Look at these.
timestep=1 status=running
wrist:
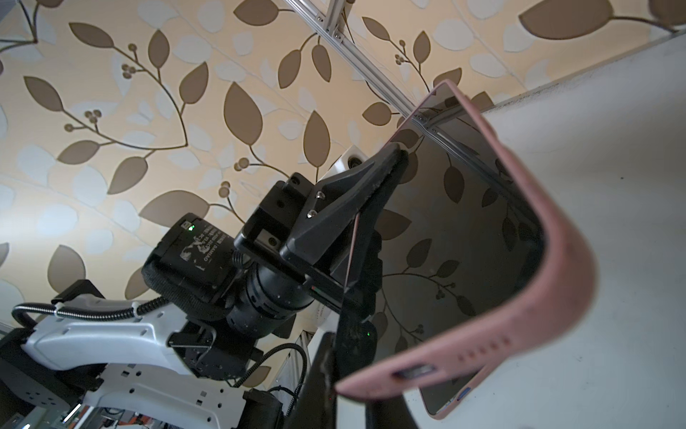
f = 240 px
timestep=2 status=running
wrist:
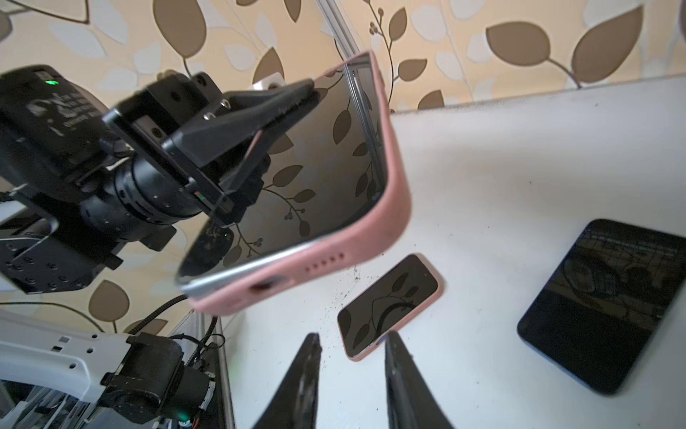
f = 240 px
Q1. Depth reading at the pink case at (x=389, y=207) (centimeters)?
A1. 4.8 centimetres

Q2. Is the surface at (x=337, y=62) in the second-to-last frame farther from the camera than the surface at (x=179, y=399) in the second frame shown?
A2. yes

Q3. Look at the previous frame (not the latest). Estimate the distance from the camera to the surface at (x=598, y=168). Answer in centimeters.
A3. 28.6 centimetres

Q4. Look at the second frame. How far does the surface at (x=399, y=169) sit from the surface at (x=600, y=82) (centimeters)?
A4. 55.4 centimetres

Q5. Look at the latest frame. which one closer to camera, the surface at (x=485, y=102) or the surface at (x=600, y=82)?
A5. the surface at (x=600, y=82)

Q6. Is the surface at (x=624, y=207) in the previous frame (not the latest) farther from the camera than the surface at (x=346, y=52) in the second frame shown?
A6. no

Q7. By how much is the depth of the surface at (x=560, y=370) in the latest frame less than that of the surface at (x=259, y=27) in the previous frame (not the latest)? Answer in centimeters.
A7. 45.8 centimetres

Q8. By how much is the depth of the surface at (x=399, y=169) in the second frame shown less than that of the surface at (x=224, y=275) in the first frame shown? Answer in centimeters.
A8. 13.8 centimetres

